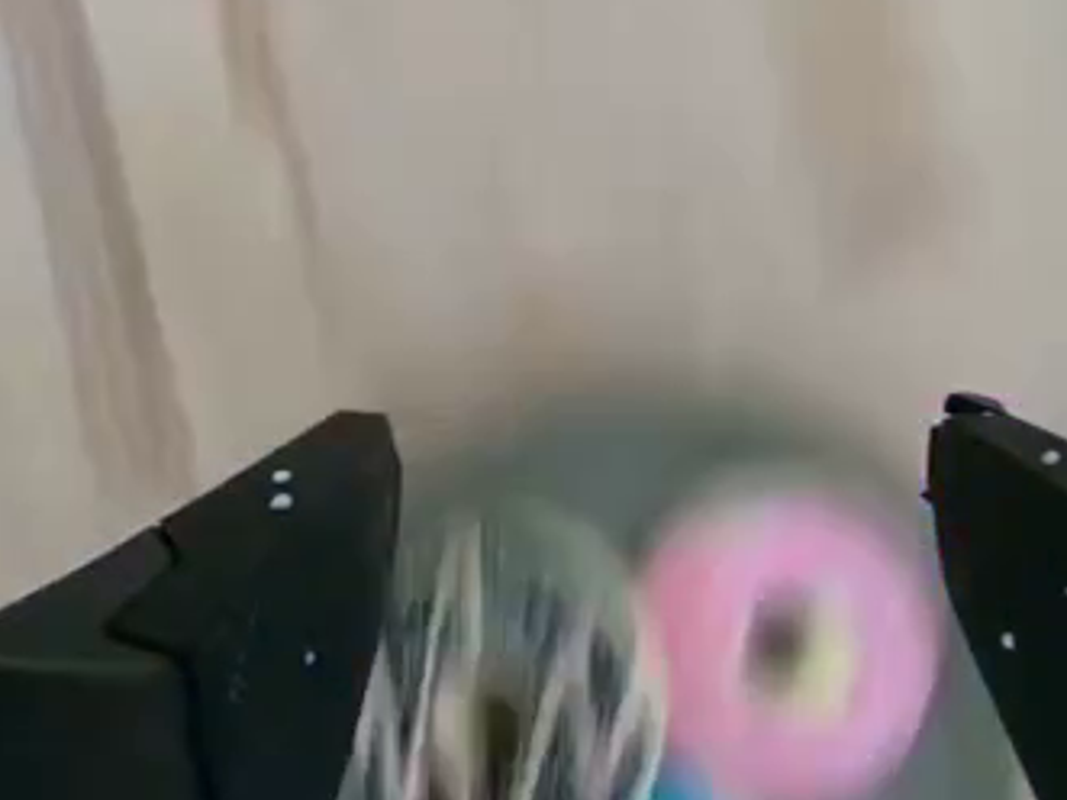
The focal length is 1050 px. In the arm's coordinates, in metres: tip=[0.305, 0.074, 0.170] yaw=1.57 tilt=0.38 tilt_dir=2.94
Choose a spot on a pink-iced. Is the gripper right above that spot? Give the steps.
Pink-iced: pixel (794, 637)
Where the gripper would land: (549, 334)
Gap right in the picture: about 0.068 m
Gap up in the picture: about -0.084 m
Picture right, in the arm's axes = (cos(yaw), sin(yaw)) = (cos(1.57), sin(1.57)) = (0.001, 1.000)
Picture up, in the arm's axes = (-sin(yaw), cos(yaw)) = (-1.000, 0.001)
Move = gap right * picture right + gap up * picture up = 0.068 * (0.001, 1.000) + (-0.084) * (-1.000, 0.001) = (0.084, 0.068) m
Goal = tip + move = (0.305, 0.074) + (0.084, 0.068) = (0.389, 0.142) m
Distance to move = sqrt(0.084^2 + 0.068^2) = 0.108 m
Lined up (within 0.02 m)? 0.108 >= 0.02, so no
